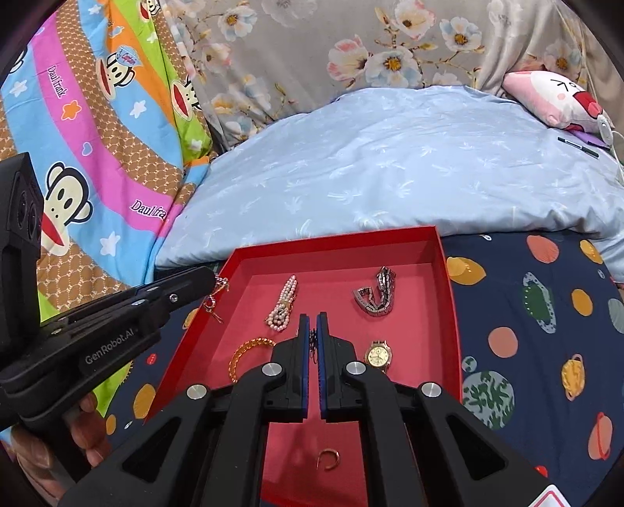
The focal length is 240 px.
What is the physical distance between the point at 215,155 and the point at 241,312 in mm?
814

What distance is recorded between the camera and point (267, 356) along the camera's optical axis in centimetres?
22.5

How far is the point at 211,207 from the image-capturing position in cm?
47.1

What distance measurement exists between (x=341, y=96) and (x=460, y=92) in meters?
0.491

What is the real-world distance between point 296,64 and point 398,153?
2.298 ft

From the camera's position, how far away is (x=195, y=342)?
223mm

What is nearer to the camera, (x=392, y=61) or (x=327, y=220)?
(x=327, y=220)

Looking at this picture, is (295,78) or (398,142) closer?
(398,142)

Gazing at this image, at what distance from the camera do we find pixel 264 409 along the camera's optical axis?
0.213 feet

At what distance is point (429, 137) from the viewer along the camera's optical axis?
42.2 centimetres

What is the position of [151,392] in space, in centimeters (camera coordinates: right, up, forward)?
(-20.9, -16.9, 22.7)

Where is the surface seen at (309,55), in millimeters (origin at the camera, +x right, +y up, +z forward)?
(-17, 797, 678)

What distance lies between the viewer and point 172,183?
55.3 centimetres

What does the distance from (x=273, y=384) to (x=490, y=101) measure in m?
1.027

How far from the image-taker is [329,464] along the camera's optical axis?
134 mm

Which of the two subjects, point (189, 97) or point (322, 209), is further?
point (189, 97)

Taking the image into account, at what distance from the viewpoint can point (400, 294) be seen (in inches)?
8.97

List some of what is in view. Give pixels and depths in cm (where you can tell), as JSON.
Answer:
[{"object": "pink cartoon pillow", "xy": [554, 98]}, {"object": "red stone", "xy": [213, 302], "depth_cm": 25.3}, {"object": "gold beaded bracelet", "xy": [246, 353]}, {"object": "light blue blanket", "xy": [390, 168], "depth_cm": 35.7}, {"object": "dark thin chain", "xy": [312, 345]}, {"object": "silver metal watch band", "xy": [388, 290]}]
